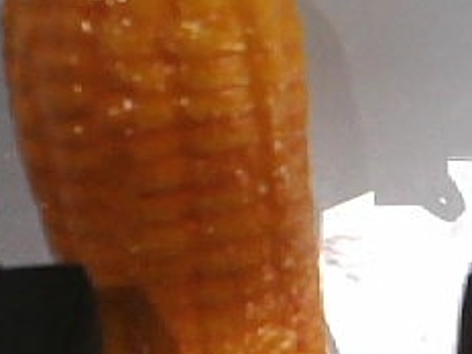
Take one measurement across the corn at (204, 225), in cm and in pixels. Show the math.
Actual size ~ 3.7 cm
Opposite edges: (50, 240), (314, 215)
Size in the image = sqrt((314 - 50)**2 + (240 - 215)**2) = 265 px
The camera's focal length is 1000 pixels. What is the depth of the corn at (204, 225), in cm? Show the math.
Distance from the camera = focal length * actual size / size in the image = 1000 * 3.7 / 265 = 14.0 cm
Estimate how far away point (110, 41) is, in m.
0.130
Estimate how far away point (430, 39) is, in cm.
17.7
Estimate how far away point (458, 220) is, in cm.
18.3
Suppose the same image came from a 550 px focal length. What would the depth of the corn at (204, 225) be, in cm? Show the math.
Distance from the camera = focal length * actual size / size in the image = 550 * 3.7 / 265 = 7.7 cm
